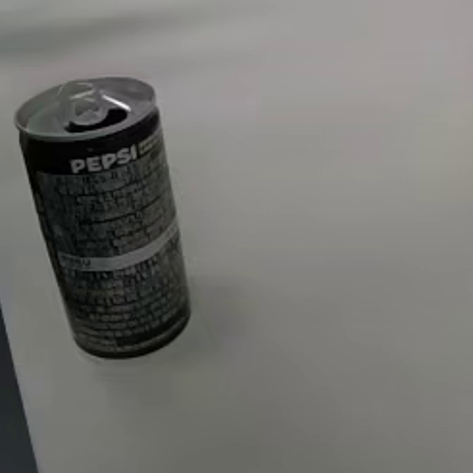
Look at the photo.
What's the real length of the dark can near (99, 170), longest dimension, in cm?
Around 11.0 centimetres long.
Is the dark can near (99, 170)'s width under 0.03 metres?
no
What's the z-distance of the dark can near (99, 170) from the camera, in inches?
That's 10.3 inches.
